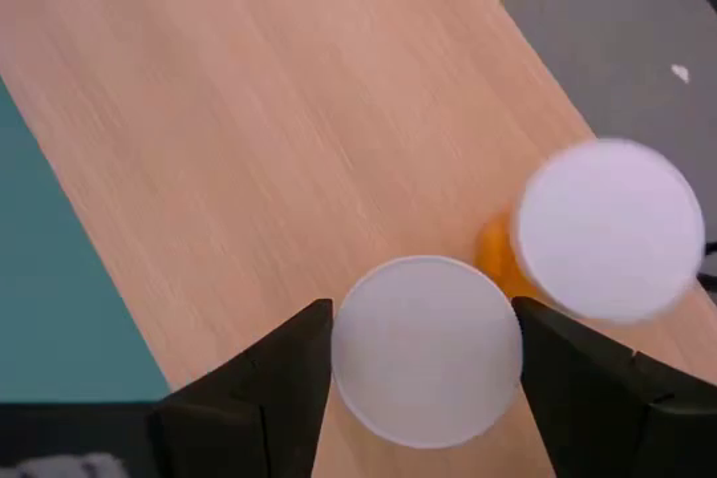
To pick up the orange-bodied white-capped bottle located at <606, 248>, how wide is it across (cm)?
I'd put it at 4.2 cm.
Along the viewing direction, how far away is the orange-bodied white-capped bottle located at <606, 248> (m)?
Close to 0.097 m.
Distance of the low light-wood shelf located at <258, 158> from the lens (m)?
The camera is 0.163 m from the low light-wood shelf located at <258, 158>.
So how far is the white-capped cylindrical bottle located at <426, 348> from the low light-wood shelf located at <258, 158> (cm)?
~10.4 cm
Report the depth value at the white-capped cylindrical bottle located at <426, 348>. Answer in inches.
The camera is 3.8 in from the white-capped cylindrical bottle located at <426, 348>.
